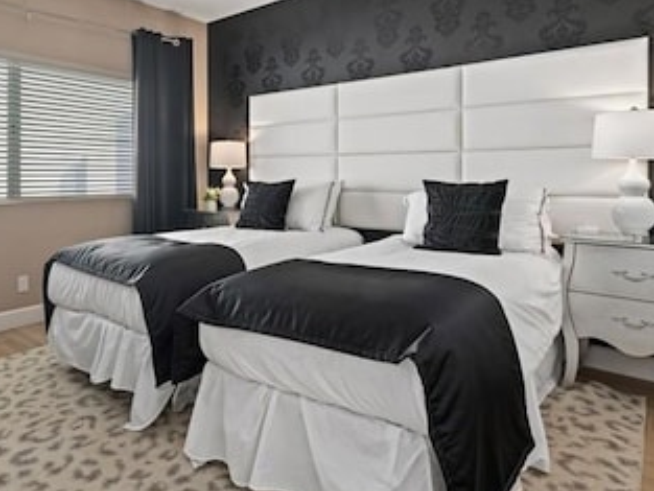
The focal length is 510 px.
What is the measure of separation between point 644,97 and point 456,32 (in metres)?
1.21

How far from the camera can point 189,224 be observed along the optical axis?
4.65m

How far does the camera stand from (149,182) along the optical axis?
440cm

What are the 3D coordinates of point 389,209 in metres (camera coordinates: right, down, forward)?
(0.43, -0.28, 3.83)

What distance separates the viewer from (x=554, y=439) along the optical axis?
7.88 ft

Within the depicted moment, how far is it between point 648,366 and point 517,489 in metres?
1.53

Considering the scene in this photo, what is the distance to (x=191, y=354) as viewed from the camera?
7.17ft

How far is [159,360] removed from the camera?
2.23 meters

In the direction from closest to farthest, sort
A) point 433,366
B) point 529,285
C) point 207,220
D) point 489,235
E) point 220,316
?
point 433,366
point 220,316
point 529,285
point 489,235
point 207,220

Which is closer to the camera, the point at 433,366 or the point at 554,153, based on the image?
the point at 433,366

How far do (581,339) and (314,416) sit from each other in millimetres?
1893

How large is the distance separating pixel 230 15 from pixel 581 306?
3.92 m

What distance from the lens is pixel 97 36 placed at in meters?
3.96

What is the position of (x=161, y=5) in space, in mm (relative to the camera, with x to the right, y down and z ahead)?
(-1535, -2220, 4371)

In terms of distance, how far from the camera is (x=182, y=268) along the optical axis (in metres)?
2.39

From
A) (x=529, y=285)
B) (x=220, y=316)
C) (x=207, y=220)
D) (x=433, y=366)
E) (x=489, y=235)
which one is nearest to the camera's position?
(x=433, y=366)

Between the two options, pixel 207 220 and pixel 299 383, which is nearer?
pixel 299 383

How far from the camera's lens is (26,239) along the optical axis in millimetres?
3715

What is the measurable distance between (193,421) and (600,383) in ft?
7.22

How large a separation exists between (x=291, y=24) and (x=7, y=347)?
3356 millimetres

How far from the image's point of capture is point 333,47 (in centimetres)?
412

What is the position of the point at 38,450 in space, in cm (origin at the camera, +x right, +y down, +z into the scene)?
(-120, 83, 210)

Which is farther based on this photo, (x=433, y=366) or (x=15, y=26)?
(x=15, y=26)
